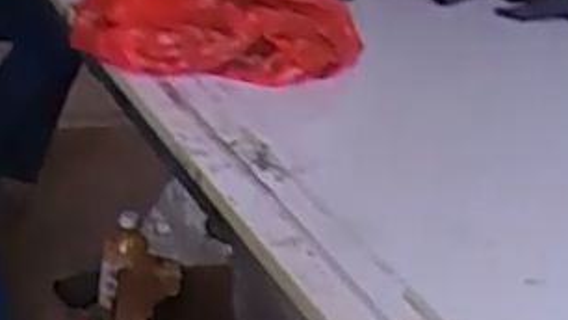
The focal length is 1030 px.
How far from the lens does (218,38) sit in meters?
1.27

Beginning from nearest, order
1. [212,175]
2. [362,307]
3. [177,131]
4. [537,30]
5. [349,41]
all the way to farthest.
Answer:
[362,307] < [212,175] < [177,131] < [349,41] < [537,30]

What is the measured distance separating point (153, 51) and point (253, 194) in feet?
1.09

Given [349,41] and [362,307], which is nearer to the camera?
[362,307]

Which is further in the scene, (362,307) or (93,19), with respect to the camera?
(93,19)

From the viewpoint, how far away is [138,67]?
127.4 cm

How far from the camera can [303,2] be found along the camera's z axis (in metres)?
1.47

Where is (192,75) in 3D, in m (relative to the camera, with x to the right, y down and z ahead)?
(-0.117, -0.108, 1.315)

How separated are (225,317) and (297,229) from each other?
0.49m

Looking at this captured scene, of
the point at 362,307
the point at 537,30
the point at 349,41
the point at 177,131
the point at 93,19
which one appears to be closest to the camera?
the point at 362,307

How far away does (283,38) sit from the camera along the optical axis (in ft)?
4.57

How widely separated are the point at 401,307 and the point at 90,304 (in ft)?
3.73

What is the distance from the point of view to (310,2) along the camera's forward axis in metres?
1.47

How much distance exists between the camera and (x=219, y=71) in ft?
4.34

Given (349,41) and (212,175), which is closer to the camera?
(212,175)

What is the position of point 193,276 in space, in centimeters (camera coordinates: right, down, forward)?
(-13.3, 17.2, 152.3)

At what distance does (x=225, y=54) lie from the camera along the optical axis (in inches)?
50.54

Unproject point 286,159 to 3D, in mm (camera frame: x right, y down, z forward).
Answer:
(3, -1, 1109)

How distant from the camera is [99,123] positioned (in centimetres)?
283.5

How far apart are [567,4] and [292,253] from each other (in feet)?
3.73

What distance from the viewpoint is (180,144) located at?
3.667 feet

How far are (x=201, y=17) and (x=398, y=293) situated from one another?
58.7 cm

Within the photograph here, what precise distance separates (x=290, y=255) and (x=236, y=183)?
12.4 centimetres
